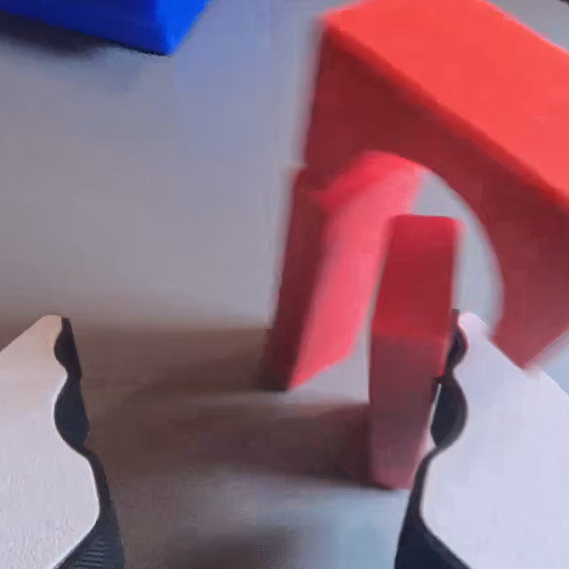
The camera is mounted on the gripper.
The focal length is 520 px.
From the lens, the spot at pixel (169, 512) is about 0.15 m away.
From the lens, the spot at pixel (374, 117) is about 0.09 m away.
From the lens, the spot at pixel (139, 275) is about 0.20 m away.
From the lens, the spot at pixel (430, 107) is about 0.08 m away.
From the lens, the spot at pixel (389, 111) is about 0.09 m away.
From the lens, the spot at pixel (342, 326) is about 0.16 m away.
